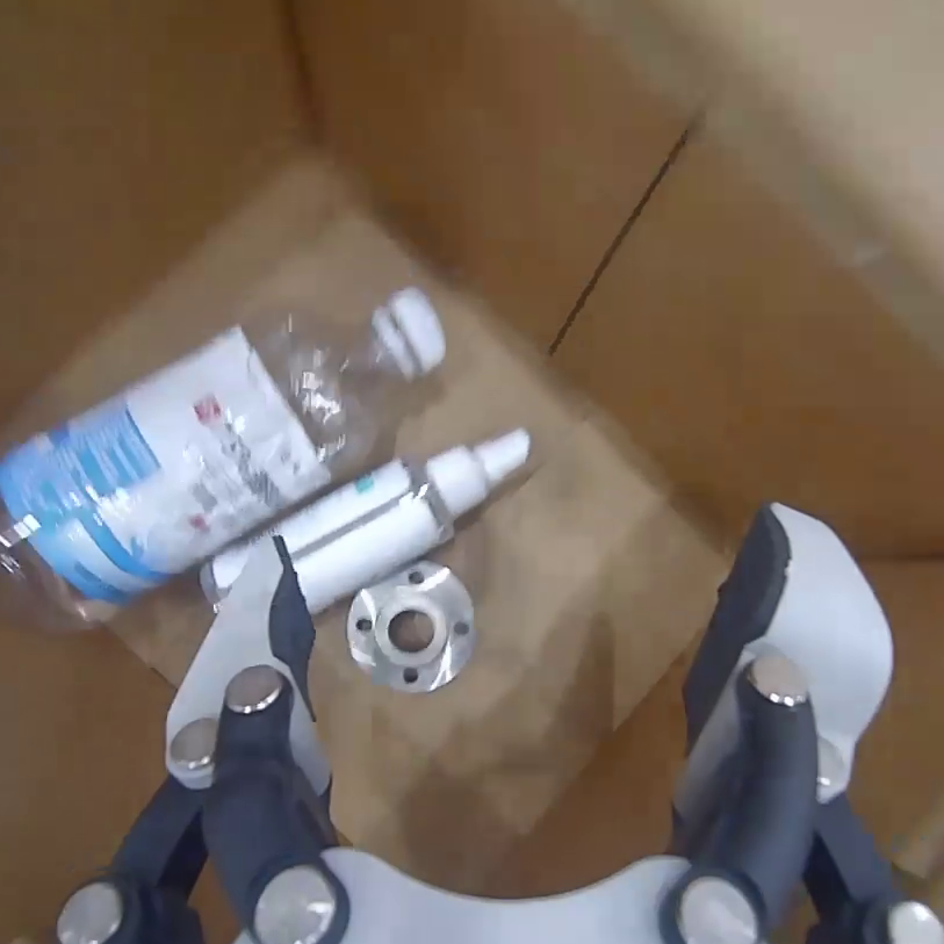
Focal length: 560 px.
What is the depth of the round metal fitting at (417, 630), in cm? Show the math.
Physical span ≈ 5.5 cm
Endpoints: (355, 660), (471, 605)
Span in pixels = √((471 - 355)² + (660 - 605)²) = 128 px
Depth = focal length · physical span / span in pixels = 560 · 5.5 / 128 = 24.1 cm
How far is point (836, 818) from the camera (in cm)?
8.3
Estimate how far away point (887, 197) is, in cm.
10.8
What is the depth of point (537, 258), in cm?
20.3
